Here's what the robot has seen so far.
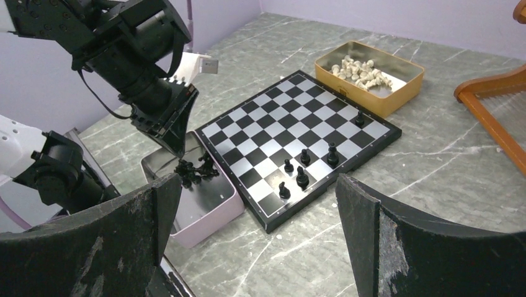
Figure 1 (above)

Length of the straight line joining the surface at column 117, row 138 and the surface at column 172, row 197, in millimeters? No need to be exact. 581 millimetres
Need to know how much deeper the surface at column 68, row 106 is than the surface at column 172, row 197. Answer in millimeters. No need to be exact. 521 millimetres
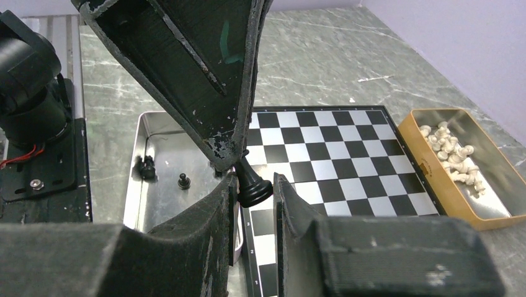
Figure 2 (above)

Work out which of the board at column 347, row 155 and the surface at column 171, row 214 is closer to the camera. the surface at column 171, row 214
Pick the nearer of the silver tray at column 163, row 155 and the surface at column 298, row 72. the silver tray at column 163, row 155
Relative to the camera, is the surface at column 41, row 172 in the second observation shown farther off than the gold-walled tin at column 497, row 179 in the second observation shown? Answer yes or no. no
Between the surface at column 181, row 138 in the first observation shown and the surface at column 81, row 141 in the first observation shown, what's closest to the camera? the surface at column 181, row 138 in the first observation shown
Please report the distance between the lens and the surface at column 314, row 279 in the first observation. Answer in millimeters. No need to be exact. 342 millimetres
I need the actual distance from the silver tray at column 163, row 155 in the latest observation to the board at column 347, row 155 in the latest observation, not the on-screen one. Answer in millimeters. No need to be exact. 263 millimetres
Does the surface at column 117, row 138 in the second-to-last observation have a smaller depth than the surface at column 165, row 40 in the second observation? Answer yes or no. no
